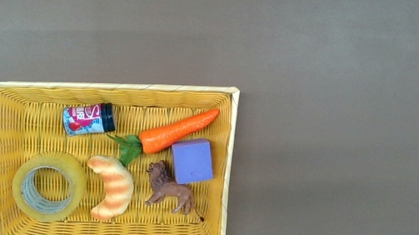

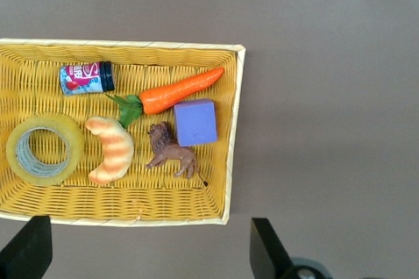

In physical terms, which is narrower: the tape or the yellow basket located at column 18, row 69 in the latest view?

The tape

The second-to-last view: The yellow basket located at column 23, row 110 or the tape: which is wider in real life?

The yellow basket

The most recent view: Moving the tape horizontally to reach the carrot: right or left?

Right

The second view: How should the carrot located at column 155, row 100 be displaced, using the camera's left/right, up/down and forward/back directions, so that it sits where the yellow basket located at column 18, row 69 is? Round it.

Left 9 in; up 2 in; forward 1 in

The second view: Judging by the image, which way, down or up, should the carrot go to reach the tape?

Down

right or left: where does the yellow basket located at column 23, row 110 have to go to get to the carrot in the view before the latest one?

Right

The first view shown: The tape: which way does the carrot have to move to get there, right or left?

Left

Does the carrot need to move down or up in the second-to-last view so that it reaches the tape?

Down

